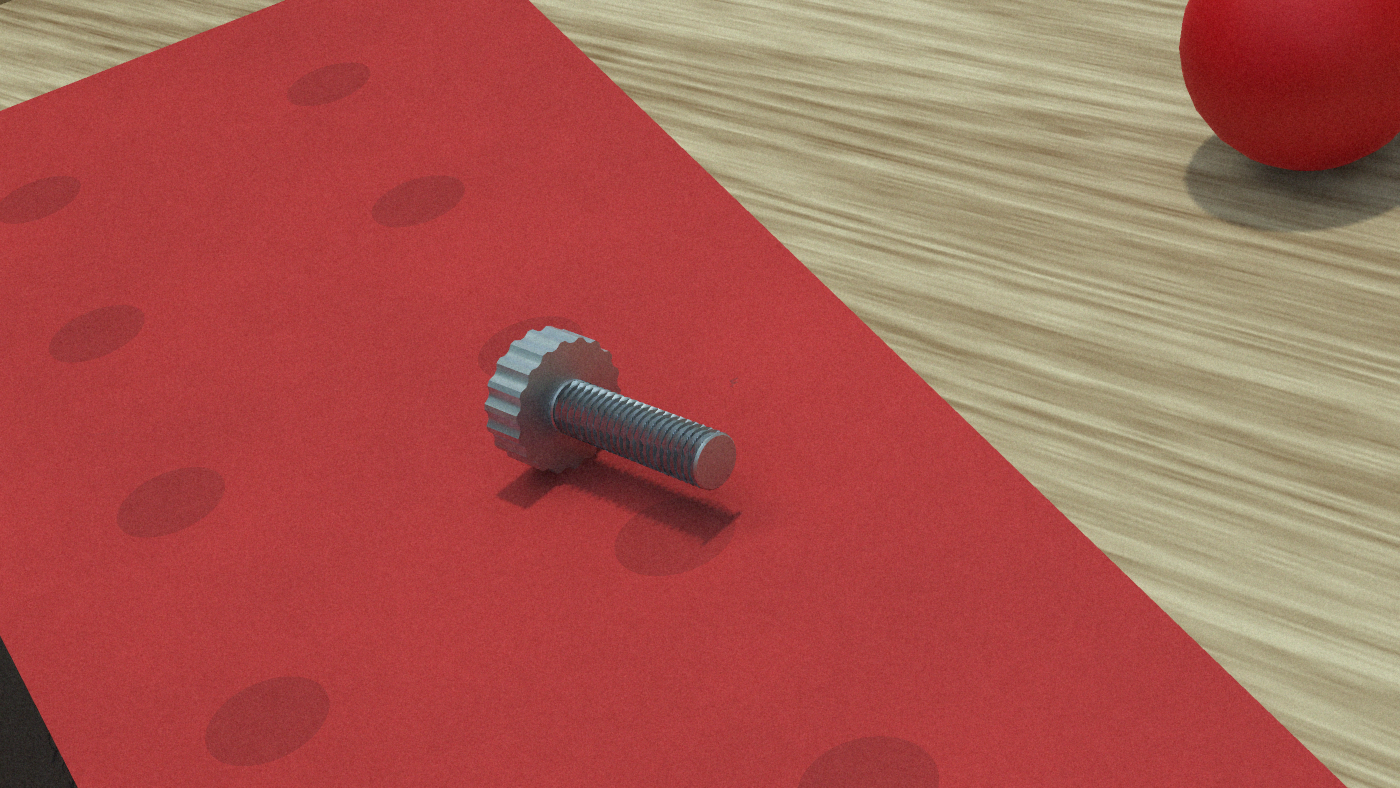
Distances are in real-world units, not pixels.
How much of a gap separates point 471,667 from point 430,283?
98mm

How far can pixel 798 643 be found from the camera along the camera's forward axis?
0.982ft

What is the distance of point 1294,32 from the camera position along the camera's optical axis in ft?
1.107

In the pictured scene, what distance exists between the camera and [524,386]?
33.0 centimetres

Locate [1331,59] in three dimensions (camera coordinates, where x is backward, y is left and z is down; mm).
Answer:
(-337, -86, -46)

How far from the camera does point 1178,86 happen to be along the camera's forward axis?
39.0 cm

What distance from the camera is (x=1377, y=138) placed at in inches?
13.66

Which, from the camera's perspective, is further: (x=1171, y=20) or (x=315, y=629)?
(x=1171, y=20)

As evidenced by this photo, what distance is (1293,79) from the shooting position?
0.339 m

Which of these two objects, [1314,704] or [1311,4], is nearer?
[1314,704]

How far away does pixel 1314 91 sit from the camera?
339 millimetres

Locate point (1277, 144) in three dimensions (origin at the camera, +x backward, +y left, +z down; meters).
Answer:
(-0.347, -0.081, -0.035)

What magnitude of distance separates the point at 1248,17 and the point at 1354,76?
17mm

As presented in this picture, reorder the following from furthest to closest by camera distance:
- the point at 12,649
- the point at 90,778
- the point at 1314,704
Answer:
the point at 12,649
the point at 90,778
the point at 1314,704

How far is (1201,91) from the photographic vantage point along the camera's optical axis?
35.1 cm

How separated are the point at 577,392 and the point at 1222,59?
0.102 m

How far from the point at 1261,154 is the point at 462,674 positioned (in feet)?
0.448

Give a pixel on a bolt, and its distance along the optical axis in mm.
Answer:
(587,412), 329 mm
